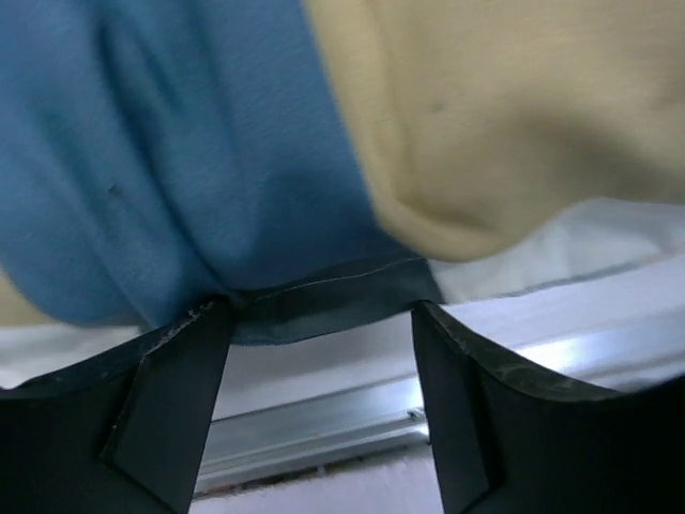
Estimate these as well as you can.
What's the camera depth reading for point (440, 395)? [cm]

10.7 cm

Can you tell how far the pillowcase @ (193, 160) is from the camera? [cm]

10.4 cm

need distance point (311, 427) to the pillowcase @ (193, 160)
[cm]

16.4 cm

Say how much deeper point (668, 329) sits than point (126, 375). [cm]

13.0 cm

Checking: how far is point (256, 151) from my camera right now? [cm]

9.8 cm

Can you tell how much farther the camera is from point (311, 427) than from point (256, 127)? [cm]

12.6 cm

